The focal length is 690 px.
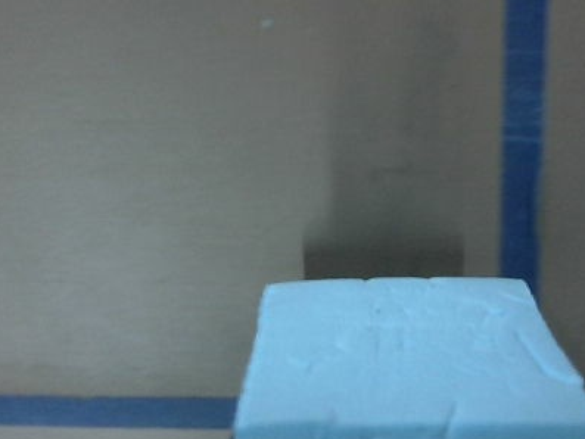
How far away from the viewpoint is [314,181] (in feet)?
0.56

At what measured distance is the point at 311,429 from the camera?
109 millimetres

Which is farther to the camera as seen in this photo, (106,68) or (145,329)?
(145,329)

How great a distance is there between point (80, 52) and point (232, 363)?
3.51 inches

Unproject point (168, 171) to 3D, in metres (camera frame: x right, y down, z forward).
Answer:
(-0.031, -0.012, 0.175)

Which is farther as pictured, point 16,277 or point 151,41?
point 16,277

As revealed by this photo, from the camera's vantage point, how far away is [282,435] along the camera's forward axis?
10.9cm

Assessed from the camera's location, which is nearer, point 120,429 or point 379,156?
point 379,156

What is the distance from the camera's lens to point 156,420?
0.20 m

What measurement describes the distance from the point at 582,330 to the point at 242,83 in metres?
0.11

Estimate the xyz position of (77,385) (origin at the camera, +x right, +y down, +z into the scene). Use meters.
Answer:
(-0.059, 0.045, 0.197)

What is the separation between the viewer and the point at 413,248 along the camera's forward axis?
174mm

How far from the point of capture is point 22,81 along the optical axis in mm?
172

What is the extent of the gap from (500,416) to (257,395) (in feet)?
0.13

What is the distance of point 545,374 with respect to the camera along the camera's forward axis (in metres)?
0.12

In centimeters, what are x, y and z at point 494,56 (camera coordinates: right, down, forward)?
(4.8, -3.8, 15.7)

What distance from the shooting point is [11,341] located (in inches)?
7.67

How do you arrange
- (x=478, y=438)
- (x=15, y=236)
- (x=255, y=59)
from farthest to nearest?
1. (x=15, y=236)
2. (x=255, y=59)
3. (x=478, y=438)

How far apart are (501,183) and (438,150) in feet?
0.06

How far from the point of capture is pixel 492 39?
0.510ft

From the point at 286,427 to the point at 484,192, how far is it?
0.278 ft

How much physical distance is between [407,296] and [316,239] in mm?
37

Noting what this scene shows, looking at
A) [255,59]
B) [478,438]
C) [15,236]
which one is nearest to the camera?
[478,438]
